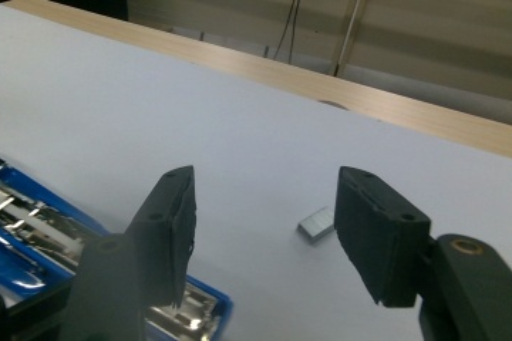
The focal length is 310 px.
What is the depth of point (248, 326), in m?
0.148
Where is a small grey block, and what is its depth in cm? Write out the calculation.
Location: (316, 226)
Edge pixels: (311, 215), (325, 235)
Span in the image = √((325 − 311)² + (235 − 215)²) = 24 px
Actual span ≈ 1.4 cm
Depth = focal length × actual span ÷ span in the image = 310 × 1.4 ÷ 24 = 18.1 cm
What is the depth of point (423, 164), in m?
0.242
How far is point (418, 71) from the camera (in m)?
1.264
